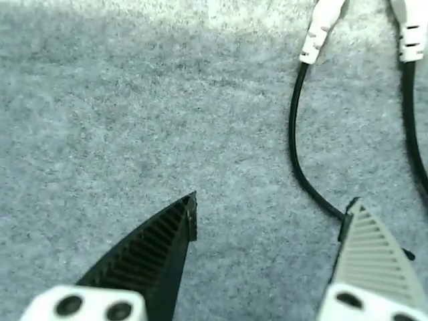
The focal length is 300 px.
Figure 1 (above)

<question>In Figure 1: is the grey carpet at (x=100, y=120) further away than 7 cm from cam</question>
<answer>Yes</answer>
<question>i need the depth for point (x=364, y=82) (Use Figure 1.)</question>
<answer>About 14.1 cm</answer>
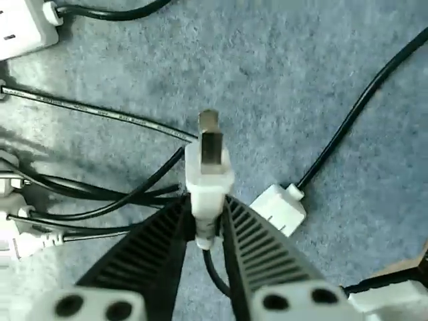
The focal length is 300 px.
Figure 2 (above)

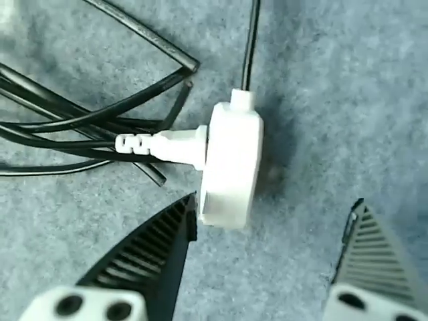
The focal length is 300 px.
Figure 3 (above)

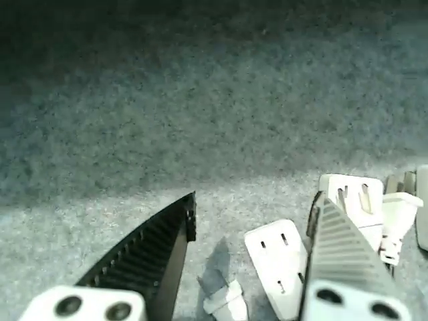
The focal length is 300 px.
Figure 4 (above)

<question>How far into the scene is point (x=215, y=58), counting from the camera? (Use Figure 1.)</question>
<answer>About 14.1 cm</answer>
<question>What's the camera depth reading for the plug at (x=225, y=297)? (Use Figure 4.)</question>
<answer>About 17.4 cm</answer>
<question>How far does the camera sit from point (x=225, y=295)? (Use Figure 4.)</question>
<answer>About 17.4 cm</answer>
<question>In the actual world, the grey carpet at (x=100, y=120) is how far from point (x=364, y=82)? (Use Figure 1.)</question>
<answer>About 12.7 cm</answer>
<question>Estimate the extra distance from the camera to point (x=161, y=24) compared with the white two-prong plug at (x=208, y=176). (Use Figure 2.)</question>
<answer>About 7.3 cm</answer>
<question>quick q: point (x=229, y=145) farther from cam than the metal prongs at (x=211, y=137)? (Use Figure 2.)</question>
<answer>Yes</answer>
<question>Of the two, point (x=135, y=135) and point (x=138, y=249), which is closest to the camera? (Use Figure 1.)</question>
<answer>Point (x=138, y=249)</answer>
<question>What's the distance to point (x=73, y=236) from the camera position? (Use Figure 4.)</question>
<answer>About 17.9 cm</answer>
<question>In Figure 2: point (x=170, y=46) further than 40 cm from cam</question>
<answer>No</answer>
